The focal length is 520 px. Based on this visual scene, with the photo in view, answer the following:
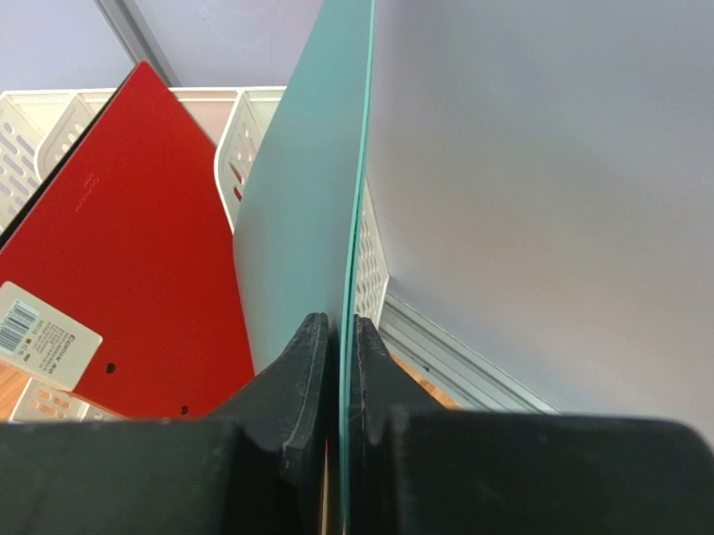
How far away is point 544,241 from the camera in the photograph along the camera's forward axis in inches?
13.88

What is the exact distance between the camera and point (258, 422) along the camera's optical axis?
0.076 metres

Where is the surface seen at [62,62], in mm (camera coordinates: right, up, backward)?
(-312, 218, -533)

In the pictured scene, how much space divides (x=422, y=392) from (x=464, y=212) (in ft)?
1.040

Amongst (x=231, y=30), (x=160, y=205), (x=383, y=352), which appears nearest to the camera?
(x=383, y=352)

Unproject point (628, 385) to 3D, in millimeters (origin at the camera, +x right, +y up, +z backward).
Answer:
(211, -92, -406)

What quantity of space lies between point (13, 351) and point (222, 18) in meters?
0.308

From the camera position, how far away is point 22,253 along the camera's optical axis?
0.314 metres

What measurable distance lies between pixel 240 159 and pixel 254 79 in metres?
0.103

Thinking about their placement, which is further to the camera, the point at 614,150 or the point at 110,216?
the point at 110,216

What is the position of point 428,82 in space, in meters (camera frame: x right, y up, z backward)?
(0.044, 0.115, -0.321)

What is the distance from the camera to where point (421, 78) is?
323 mm

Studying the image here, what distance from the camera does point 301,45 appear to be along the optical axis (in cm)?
38.3

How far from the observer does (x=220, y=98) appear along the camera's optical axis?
413 mm

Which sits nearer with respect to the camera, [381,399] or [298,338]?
[381,399]

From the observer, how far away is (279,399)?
0.086 m

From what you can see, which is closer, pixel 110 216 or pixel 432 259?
pixel 110 216

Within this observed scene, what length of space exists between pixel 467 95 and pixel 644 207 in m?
0.115

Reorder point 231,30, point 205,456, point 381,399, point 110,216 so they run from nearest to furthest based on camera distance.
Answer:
1. point 205,456
2. point 381,399
3. point 110,216
4. point 231,30

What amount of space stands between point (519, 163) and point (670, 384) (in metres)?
0.198

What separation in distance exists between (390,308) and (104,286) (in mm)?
319

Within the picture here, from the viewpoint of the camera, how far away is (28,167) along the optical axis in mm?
474

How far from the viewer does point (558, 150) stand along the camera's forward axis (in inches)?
11.41
